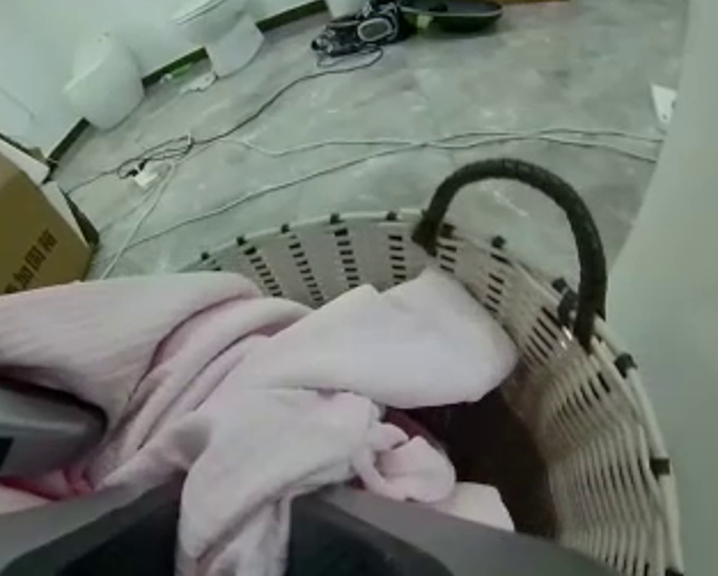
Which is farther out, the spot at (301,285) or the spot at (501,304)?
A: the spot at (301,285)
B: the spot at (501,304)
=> A
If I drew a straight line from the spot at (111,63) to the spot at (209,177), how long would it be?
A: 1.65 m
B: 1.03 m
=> A
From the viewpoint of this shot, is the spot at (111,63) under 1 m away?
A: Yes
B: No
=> B
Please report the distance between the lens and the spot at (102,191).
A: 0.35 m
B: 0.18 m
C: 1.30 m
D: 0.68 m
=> C
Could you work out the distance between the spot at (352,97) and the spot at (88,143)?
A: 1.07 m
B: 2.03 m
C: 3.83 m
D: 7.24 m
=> B
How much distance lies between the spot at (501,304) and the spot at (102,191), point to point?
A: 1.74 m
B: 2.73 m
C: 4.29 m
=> A
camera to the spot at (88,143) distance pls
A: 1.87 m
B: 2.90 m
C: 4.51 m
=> A
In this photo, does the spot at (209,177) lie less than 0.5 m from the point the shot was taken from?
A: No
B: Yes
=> A
